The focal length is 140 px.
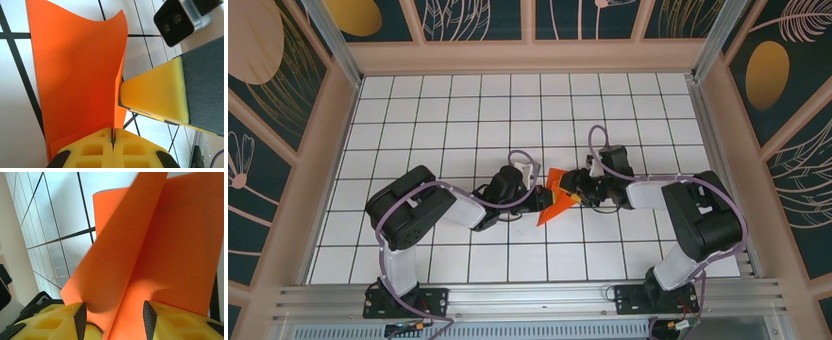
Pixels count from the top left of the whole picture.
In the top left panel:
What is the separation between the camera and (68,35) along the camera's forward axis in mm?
110

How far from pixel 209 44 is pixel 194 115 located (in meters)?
0.039

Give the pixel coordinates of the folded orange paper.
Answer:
(77, 80)

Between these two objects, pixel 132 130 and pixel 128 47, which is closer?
pixel 132 130

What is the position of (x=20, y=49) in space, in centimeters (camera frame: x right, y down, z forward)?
(-5.5, -2.1, 8.3)

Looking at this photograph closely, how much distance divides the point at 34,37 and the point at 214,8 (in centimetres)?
14.2

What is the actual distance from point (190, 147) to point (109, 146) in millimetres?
380

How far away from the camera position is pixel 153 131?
20.2 centimetres

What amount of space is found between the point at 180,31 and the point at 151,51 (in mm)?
110

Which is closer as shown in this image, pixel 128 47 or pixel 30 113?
pixel 30 113

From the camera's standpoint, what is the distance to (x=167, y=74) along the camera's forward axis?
74 mm

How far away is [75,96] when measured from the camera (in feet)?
0.343

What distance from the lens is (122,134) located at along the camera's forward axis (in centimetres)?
8.1

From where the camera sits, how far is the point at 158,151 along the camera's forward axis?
0.208ft

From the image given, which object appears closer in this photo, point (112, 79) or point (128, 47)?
point (112, 79)

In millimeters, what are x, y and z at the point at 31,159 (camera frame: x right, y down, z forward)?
(-46, 43, 78)

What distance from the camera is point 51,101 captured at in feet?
0.300

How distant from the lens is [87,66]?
0.381 ft
